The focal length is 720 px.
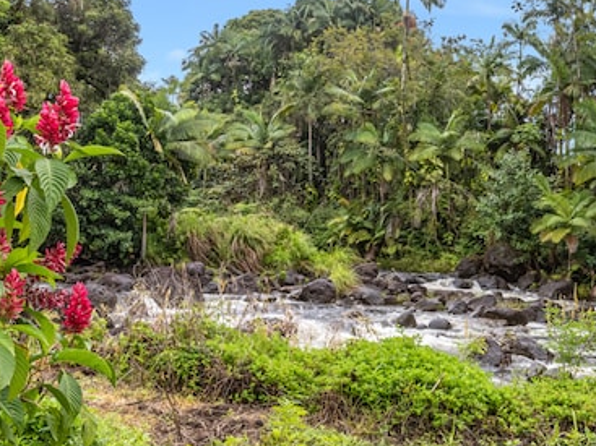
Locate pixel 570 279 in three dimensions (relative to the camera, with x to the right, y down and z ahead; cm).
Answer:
(691, 144, 1767)

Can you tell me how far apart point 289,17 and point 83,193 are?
2381cm

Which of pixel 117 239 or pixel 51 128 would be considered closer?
pixel 51 128

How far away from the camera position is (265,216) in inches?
886

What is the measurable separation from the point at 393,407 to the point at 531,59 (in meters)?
19.8

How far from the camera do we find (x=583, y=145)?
59.4ft

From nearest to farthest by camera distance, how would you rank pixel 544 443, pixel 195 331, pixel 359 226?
pixel 544 443
pixel 195 331
pixel 359 226

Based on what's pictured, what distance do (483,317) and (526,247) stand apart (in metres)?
5.88

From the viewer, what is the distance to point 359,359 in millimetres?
6267

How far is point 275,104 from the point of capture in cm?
3424

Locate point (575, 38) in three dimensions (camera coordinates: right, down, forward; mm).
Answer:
(8400, -5604, 21268)

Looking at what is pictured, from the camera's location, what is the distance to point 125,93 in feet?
65.6

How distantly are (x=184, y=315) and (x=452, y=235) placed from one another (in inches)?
689

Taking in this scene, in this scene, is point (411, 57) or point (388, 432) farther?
point (411, 57)

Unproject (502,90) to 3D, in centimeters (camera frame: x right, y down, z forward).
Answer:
(732, -476, 2528)

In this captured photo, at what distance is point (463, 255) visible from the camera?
2256 centimetres

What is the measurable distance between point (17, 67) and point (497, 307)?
578 inches

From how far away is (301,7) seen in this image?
4079cm

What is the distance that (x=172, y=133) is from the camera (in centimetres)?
2122

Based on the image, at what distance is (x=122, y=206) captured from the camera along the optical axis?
786 inches

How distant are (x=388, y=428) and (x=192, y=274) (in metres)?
12.5

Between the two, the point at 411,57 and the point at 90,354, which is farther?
the point at 411,57

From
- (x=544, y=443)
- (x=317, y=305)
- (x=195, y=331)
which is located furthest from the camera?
(x=317, y=305)
